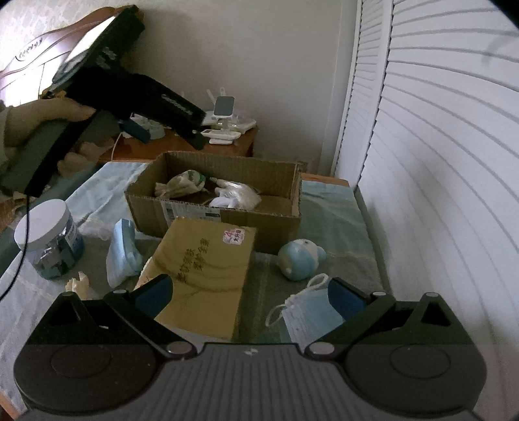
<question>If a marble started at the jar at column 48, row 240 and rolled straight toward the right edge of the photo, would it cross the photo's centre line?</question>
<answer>yes</answer>
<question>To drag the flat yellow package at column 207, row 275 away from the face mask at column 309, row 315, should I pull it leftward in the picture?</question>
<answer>yes</answer>
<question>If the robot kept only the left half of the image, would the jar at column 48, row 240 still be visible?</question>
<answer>yes</answer>
